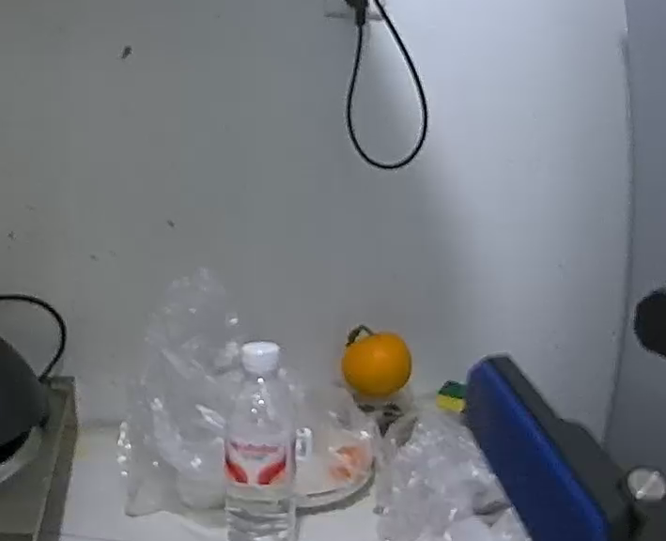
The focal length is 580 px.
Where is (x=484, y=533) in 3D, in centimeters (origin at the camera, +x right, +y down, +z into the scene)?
(14.6, 24.0, 47.9)

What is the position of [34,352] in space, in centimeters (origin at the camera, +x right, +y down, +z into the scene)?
(-41.7, 12.8, 73.7)

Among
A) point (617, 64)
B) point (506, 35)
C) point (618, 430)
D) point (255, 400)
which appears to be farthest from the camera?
point (617, 64)

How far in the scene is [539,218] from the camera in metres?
0.940

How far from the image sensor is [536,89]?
904 mm

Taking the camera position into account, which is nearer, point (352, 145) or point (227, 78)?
point (227, 78)

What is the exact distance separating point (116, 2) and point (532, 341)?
34.00 inches

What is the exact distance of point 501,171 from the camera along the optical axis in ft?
2.965

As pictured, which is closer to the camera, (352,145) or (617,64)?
(352,145)

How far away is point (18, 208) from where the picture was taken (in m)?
0.699

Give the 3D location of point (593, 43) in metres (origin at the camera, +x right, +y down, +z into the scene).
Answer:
(0.499, -0.392, 0.931)

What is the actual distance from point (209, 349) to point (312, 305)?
236 mm

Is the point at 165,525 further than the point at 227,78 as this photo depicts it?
No

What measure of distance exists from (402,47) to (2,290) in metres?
0.682

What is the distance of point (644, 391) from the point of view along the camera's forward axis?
29.35 inches

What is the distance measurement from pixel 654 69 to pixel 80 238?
827mm

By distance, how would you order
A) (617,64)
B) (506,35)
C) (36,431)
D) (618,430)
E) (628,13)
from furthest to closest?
1. (617,64)
2. (506,35)
3. (618,430)
4. (628,13)
5. (36,431)

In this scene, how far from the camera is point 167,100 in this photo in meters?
0.736

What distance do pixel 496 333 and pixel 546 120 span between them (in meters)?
0.365

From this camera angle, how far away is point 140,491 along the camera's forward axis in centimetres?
57.6

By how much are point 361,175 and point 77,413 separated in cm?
54.6

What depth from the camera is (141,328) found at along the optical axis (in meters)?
0.778

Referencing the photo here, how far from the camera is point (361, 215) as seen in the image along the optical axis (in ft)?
2.768
